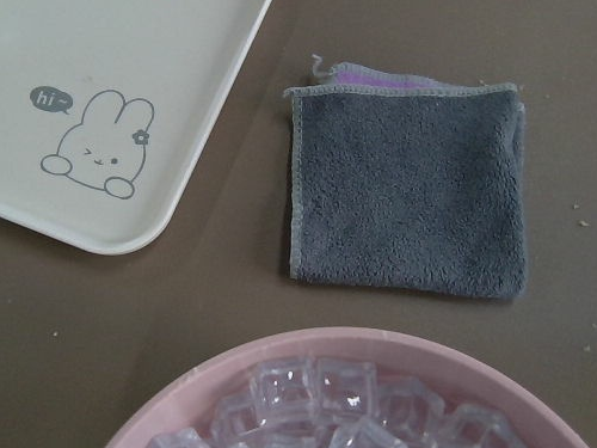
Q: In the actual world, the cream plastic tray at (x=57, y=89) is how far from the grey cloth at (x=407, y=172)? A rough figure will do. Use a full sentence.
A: As the crow flies, the cream plastic tray at (x=57, y=89) to the grey cloth at (x=407, y=172) is 0.22 metres.
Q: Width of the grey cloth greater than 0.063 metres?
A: Yes
